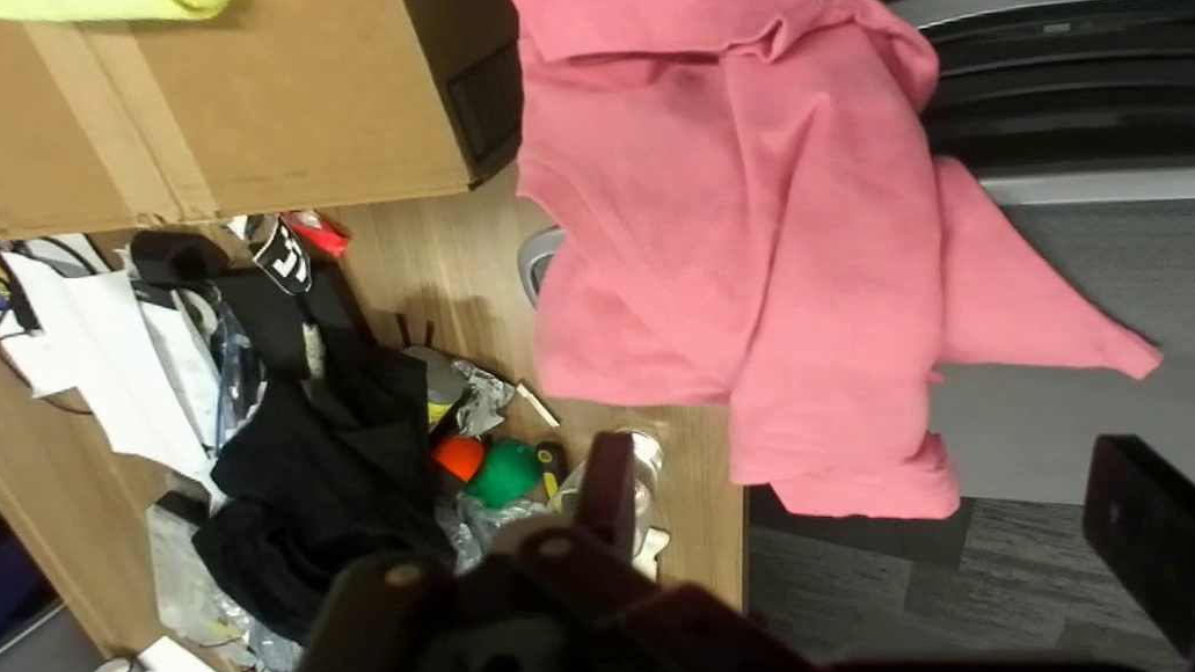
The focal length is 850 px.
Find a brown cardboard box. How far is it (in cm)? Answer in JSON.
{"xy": [326, 100], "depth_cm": 37.9}
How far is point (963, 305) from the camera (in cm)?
24.7
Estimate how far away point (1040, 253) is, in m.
0.237
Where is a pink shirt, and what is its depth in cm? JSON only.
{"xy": [795, 262], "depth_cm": 24.1}
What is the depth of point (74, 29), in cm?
39.9
